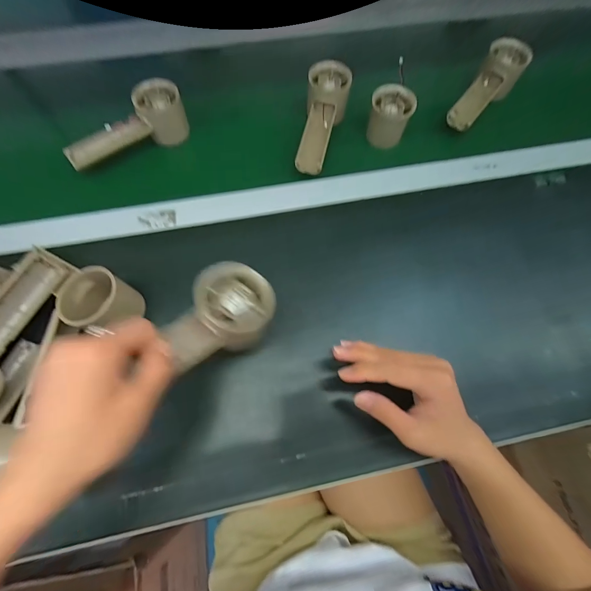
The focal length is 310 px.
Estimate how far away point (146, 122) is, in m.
0.371
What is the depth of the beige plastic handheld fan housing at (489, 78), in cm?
42.8
